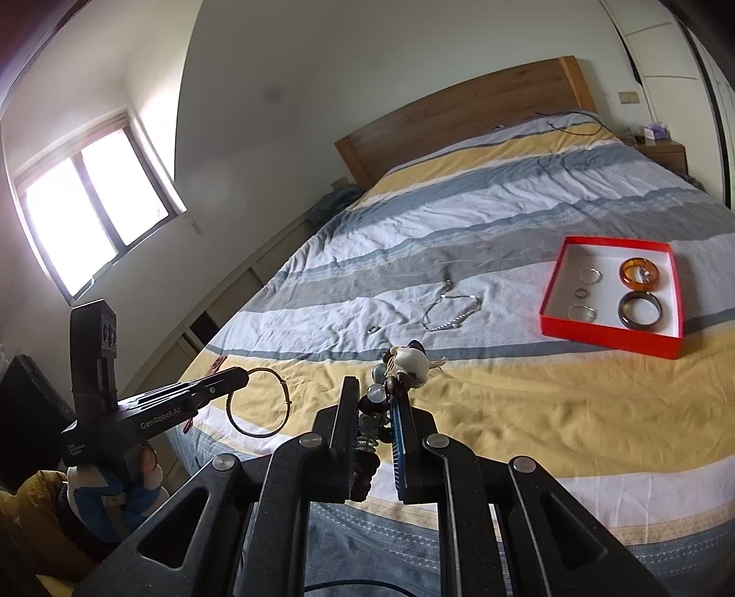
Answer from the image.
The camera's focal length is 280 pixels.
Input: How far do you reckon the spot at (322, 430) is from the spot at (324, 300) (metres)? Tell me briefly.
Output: The spot at (322, 430) and the spot at (324, 300) sit about 0.710 m from each other.
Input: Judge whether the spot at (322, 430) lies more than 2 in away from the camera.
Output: yep
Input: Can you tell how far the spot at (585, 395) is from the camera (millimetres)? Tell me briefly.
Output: The spot at (585, 395) sits 235 mm from the camera.
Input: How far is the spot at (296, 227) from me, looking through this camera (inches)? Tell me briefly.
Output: The spot at (296, 227) is at a depth of 83.4 in.
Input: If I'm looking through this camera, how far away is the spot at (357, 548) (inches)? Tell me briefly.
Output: The depth of the spot at (357, 548) is 8.8 in.
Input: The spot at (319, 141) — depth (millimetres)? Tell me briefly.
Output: The range from the camera to the spot at (319, 141) is 1961 mm.
